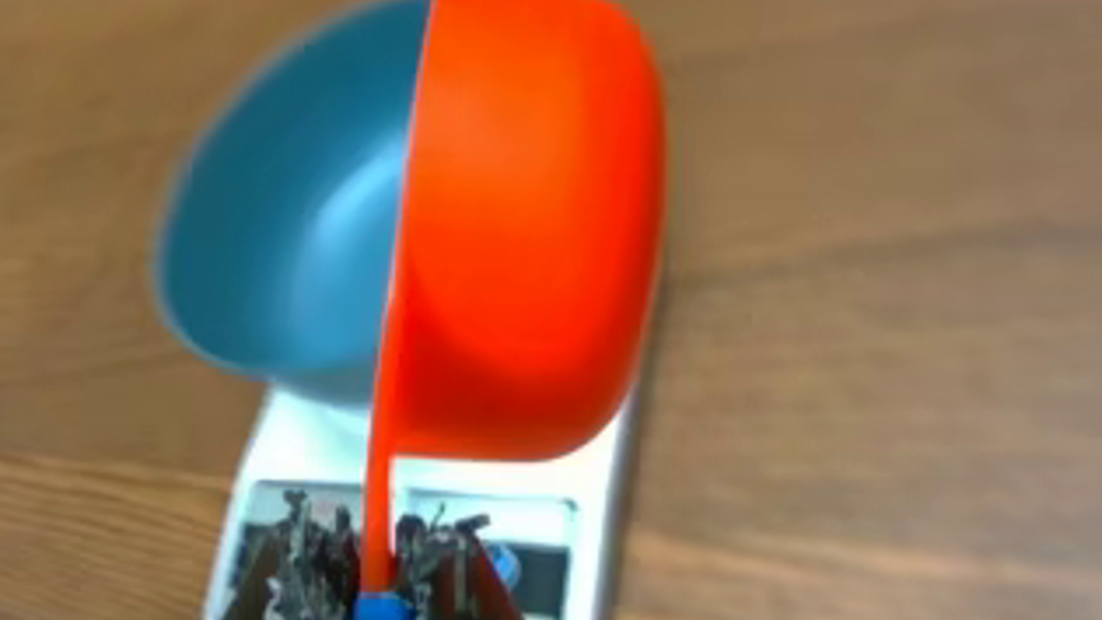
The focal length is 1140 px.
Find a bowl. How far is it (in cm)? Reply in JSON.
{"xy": [271, 264], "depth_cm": 46.6}
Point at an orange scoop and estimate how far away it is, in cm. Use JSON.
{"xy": [537, 120], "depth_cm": 10.8}
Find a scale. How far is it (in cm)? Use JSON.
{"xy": [551, 502], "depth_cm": 37.4}
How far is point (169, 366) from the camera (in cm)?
54.5
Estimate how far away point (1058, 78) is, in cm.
40.2
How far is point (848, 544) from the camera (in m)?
0.340
